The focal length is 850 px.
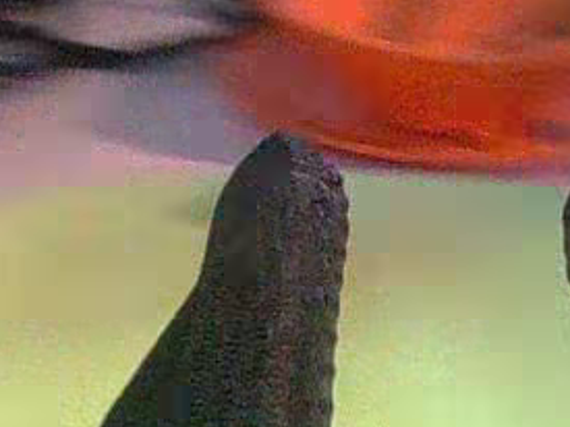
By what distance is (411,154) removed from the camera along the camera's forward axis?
1.174ft

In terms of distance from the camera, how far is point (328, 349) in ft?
0.268

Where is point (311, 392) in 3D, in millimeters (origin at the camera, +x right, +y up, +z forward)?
(2, -15, 72)

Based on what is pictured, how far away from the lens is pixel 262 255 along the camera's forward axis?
0.255 feet

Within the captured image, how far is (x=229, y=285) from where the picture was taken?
2.96 inches

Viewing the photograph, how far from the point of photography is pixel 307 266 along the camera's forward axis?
8.1cm

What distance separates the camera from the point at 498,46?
0.436m

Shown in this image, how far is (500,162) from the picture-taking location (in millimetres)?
358

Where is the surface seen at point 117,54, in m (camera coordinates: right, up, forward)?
(-0.092, 0.087, 0.475)

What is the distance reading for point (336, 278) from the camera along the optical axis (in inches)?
3.50

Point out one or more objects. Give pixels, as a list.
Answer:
- orange bowl (440, 61)
